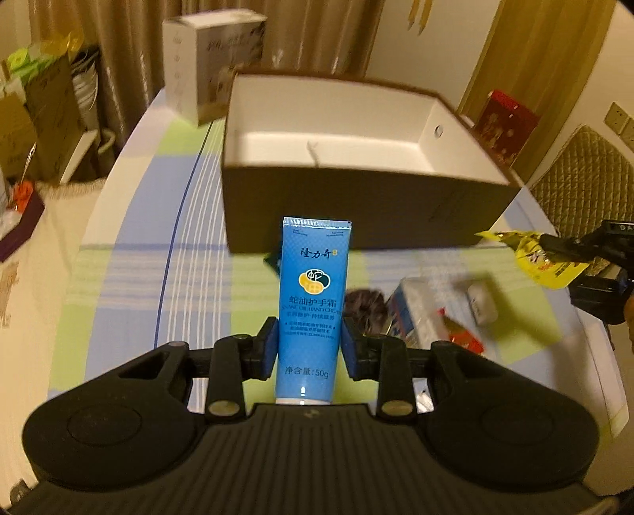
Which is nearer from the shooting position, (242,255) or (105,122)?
(242,255)

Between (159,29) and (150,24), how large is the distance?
55 millimetres

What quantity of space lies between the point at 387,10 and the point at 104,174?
5.100 ft

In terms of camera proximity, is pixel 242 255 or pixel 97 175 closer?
pixel 242 255

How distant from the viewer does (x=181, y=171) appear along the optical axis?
37.7cm

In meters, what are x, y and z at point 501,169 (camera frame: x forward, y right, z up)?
(0.318, 0.249, 0.108)

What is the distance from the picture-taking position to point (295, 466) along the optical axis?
4.3 centimetres

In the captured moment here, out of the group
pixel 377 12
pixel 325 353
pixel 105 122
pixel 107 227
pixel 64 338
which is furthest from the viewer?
pixel 105 122

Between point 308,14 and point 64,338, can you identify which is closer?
point 64,338

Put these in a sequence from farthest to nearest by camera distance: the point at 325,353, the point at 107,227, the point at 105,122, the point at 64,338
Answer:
the point at 105,122
the point at 107,227
the point at 64,338
the point at 325,353

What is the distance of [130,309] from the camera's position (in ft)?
0.82

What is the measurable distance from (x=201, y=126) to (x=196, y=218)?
218 mm

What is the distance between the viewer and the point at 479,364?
0.250 feet

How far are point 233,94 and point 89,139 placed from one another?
1.07 metres

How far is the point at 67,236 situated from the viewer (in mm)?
571

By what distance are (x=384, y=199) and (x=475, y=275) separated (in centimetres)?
18.4

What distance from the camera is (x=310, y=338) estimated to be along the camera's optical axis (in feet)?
0.43

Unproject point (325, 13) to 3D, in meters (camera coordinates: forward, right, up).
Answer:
(1.060, 0.065, 1.132)

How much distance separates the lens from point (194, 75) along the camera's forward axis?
1.220 ft

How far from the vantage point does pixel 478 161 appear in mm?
360

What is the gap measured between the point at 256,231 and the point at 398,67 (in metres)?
1.08

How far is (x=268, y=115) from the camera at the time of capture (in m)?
0.43

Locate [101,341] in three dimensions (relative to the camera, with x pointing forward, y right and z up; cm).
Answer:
(22.3, -20.3, -8.7)
